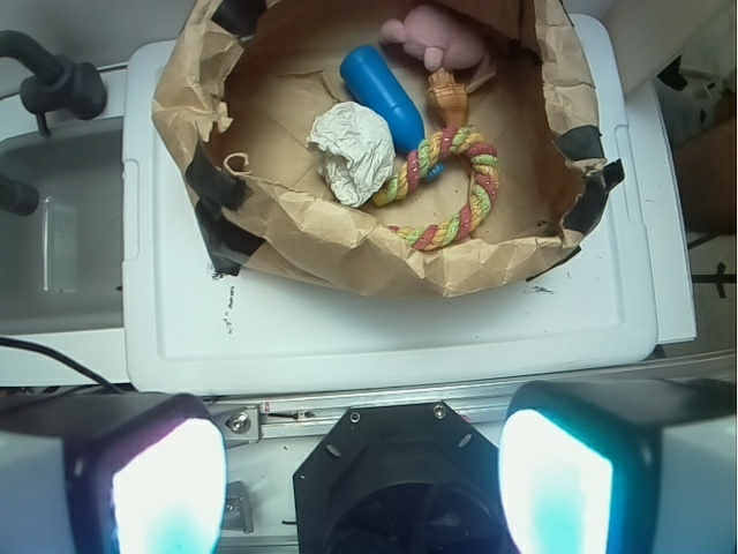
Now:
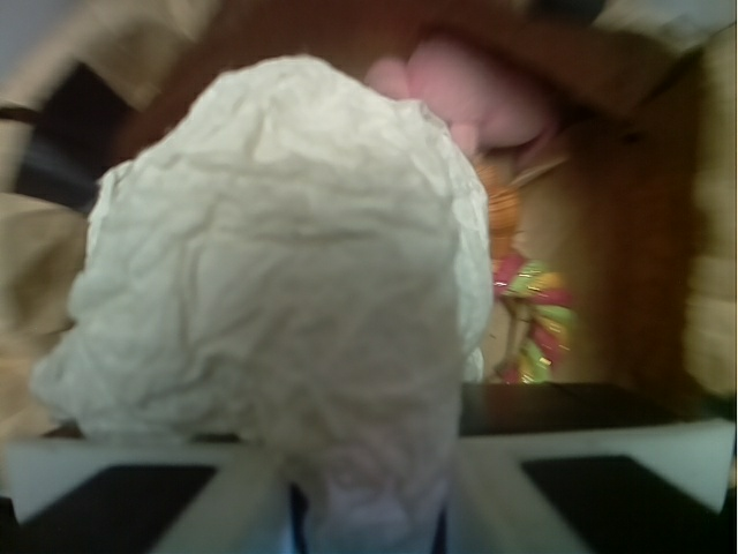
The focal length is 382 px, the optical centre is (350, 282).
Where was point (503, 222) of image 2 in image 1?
[457, 102]
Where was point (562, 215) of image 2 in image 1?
[500, 114]
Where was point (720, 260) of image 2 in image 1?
[548, 64]
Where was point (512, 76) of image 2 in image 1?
[462, 23]
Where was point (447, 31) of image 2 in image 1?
[425, 0]
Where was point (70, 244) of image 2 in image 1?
[228, 58]
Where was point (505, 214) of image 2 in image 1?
[458, 98]
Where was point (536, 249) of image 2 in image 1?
[484, 135]
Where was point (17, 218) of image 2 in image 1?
[210, 36]
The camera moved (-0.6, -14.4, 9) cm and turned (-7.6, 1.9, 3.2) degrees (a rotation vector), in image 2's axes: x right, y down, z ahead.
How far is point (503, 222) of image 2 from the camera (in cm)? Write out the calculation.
Same point in image 1: (457, 102)
Lens distortion: small
Without the rotation = (457, 102) rotated by (7.6, -1.9, -3.2) degrees = (439, 32)
Disparity in y = 32 - 222 = -190 px
Pixels from centre = 32 - 282 = -250 px
Depth = (focal length * move down - pixels from centre * move ahead) / disparity = (382 * (-14.4) - (-250) * 9) / (-190) = (-5500.8 - (-2250)) / (-190) = -3250.8 / (-190) = 17.1 cm
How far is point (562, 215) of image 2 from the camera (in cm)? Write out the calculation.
Same point in image 1: (500, 114)
Lens distortion: small
Without the rotation = (500, 114) rotated by (7.6, -1.9, -3.2) degrees = (484, 43)
Disparity in y = 43 - 215 = -172 px
Pixels from centre = 43 - 282 = -239 px
Depth = (focal length * move down - pixels from centre * move ahead) / disparity = (382 * (-14.4) - (-239) * 9) / (-172) = (-5500.8 - (-2151)) / (-172) = -3349.8 / (-172) = 19.5 cm
